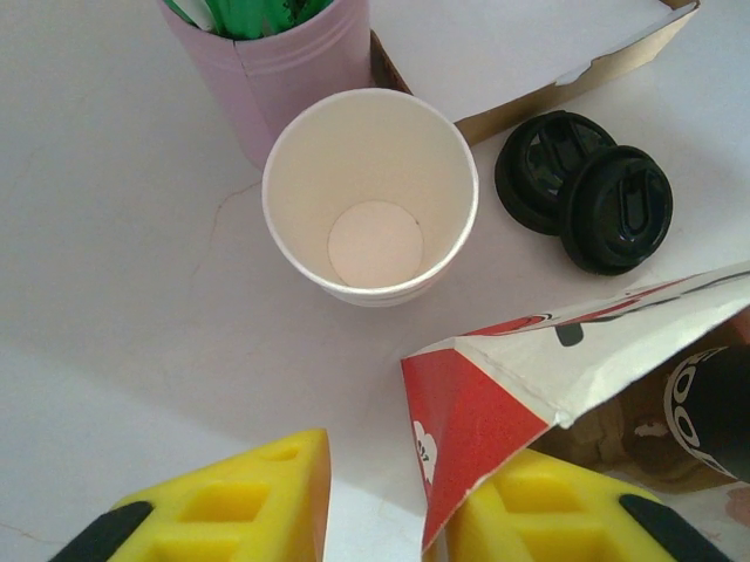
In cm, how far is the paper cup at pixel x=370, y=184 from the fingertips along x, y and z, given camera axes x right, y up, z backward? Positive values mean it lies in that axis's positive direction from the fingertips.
-0.4, 9.1, -17.5
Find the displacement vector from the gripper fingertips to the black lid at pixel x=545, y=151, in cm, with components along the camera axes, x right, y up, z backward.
11.6, 12.4, -22.5
